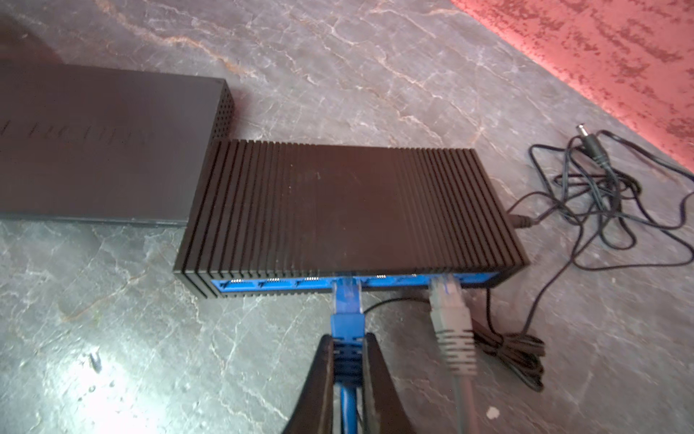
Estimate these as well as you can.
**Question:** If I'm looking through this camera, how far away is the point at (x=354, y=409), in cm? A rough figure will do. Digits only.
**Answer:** 8

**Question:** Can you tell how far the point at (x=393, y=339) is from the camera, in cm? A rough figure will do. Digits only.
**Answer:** 15

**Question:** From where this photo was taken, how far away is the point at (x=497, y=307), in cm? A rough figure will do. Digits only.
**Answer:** 16

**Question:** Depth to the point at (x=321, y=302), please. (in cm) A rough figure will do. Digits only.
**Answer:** 15

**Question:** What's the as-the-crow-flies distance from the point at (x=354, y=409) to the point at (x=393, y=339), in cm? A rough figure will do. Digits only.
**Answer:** 7

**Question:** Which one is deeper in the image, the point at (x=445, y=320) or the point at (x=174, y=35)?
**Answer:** point at (x=174, y=35)

